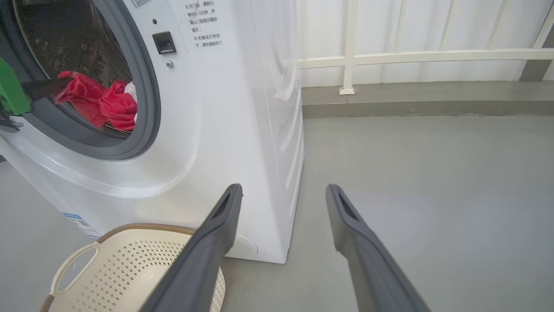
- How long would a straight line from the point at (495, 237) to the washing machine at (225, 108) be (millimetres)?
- Somewhere around 613 millimetres.
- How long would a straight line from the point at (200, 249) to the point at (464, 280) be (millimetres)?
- Somewhere around 536 millimetres.
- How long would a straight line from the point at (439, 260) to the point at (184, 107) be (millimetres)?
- Somewhere around 550 millimetres.
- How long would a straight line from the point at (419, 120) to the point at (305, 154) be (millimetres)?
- Somewhere around 495 millimetres.
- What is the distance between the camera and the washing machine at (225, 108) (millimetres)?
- Roughly 240 millimetres.
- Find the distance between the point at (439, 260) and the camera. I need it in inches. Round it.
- Close to 16 inches.
